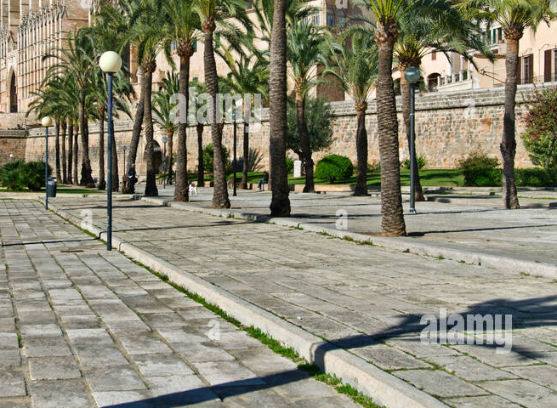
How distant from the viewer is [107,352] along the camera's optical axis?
5.88m

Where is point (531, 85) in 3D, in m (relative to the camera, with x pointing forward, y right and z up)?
(37.06, 12.37, 5.89)

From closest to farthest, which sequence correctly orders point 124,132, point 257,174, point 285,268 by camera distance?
1. point 285,268
2. point 257,174
3. point 124,132

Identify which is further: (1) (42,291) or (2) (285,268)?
(2) (285,268)

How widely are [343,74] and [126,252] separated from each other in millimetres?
21285

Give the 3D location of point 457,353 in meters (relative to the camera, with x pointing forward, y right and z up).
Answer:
(5.68, 1.32, -1.10)

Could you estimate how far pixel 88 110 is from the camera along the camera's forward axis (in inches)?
1755

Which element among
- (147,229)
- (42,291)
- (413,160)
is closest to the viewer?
(42,291)

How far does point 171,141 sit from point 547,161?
80.6 ft

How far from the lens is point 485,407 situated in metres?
4.43

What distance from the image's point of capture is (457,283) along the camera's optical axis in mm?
9092

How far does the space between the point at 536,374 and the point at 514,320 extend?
1894 mm

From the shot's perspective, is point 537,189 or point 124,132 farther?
point 124,132

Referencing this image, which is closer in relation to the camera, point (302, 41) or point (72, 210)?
point (72, 210)

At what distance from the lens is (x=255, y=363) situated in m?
5.65

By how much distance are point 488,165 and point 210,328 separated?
31.0 m

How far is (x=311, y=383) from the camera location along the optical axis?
5178 millimetres

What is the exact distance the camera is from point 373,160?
42.3 m

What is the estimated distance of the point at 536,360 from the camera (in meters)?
5.53

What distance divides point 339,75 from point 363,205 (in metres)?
10.1

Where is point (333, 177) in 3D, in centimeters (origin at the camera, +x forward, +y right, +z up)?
(3814, 280, 141)

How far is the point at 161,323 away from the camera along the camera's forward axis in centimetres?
701

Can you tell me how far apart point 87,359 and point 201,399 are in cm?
136
